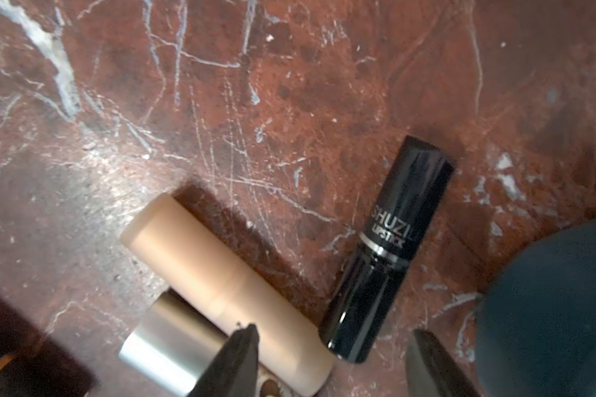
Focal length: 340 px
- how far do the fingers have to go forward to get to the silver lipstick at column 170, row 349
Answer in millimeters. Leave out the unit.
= 13
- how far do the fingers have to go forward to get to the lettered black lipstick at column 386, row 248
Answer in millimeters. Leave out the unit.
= 27
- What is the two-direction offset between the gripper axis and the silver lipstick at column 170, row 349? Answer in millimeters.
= left 55, down 21
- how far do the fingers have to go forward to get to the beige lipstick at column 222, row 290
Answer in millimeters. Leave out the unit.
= 23
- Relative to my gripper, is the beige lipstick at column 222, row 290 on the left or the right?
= left
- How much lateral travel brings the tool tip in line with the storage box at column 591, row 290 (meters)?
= right 0.070
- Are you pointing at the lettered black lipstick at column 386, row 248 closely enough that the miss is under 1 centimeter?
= No
